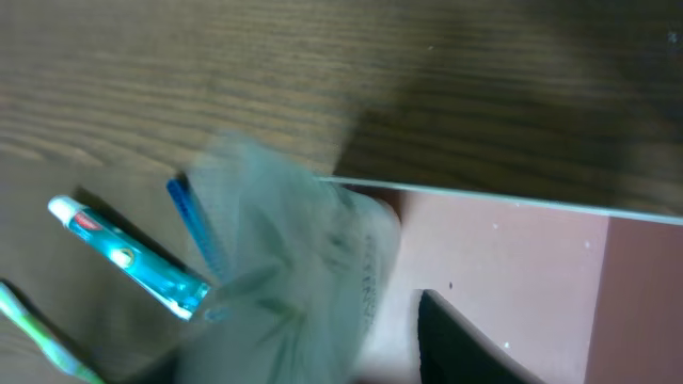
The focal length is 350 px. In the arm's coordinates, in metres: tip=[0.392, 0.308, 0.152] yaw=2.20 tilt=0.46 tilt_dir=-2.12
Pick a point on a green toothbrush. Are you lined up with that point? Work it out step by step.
Green toothbrush: pixel (60, 361)
Spot straight below the gripper: (379, 238)
Error right in the image: about -0.272 m
Error up in the image: about -0.115 m
Image right, in the arm's axes = (cos(yaw), sin(yaw)) = (cos(2.20), sin(2.20)) = (-0.589, 0.808)
Image up, in the arm's axes = (-sin(yaw), cos(yaw)) = (-0.808, -0.589)
Move = error right * image right + error up * image up = -0.272 * (-0.589, 0.808) + (-0.115) * (-0.808, -0.589) = (0.253, -0.152) m
Goal = tip + move = (0.392, 0.308) + (0.253, -0.152) = (0.645, 0.156) m
Length of the move = sqrt(0.253^2 + (-0.152)^2) = 0.295 m
Lined up (within 0.02 m)? 0.295 >= 0.02, so no
